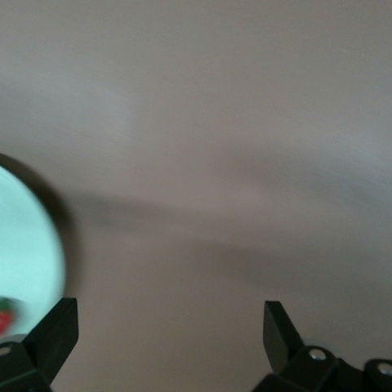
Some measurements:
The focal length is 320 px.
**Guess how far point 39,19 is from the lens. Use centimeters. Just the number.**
25.9

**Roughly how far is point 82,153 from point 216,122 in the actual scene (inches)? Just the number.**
4.8

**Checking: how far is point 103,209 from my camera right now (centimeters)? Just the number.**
28.8

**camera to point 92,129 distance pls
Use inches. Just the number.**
10.8

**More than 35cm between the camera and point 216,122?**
no

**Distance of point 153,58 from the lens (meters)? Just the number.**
0.264

